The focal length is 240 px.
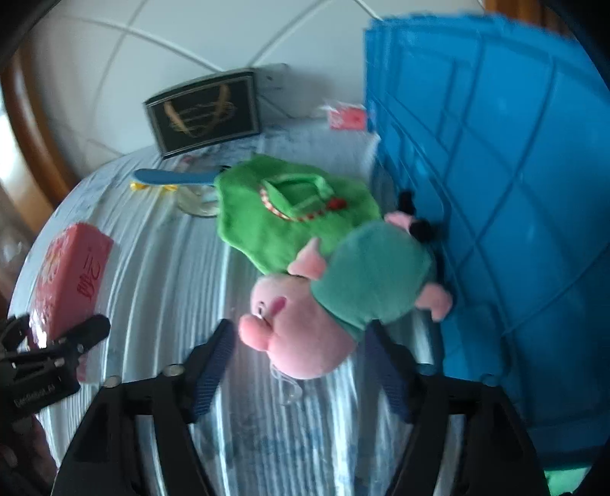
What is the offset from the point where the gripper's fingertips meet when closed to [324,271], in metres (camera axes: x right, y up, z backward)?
(0.017, 0.027, -0.054)

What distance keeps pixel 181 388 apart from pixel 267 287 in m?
0.148

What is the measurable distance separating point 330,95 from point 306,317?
62.4 cm

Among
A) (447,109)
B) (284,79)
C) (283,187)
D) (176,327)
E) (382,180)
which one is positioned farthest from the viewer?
(284,79)

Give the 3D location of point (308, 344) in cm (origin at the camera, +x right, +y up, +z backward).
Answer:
(0.5, -6.3, -16.7)

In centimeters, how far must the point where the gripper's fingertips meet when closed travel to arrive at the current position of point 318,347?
4.9

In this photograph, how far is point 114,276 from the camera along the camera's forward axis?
0.299 metres

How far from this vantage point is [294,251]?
0.264 m

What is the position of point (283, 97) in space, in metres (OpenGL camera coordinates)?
(-0.048, 0.444, -0.536)

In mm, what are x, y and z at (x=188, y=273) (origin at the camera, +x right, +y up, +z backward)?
(-154, -20, -298)

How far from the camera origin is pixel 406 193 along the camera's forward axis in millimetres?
218

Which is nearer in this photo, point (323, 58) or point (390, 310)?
point (390, 310)

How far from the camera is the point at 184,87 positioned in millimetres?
368

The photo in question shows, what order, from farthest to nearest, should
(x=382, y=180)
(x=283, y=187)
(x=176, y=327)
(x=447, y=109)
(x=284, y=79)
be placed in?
(x=284, y=79), (x=382, y=180), (x=283, y=187), (x=176, y=327), (x=447, y=109)

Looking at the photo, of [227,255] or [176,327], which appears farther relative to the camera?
[227,255]

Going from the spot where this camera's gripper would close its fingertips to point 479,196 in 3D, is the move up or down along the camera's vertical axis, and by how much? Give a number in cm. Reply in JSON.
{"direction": "up", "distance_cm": 7.4}

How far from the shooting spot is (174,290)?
283 millimetres

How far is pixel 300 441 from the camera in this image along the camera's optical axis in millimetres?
183

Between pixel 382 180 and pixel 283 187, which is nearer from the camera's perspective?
pixel 283 187

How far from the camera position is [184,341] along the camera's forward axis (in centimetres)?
24.5

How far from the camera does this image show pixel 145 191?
0.422 m

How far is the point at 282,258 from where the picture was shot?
0.866ft

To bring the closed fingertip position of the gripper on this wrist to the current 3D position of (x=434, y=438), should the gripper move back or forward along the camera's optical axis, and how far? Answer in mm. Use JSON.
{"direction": "back", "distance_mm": 89}

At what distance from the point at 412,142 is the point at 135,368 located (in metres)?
0.409

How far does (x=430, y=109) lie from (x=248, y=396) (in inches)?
12.56

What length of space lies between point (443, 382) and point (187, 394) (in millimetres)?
84

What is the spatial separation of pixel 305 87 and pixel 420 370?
675mm
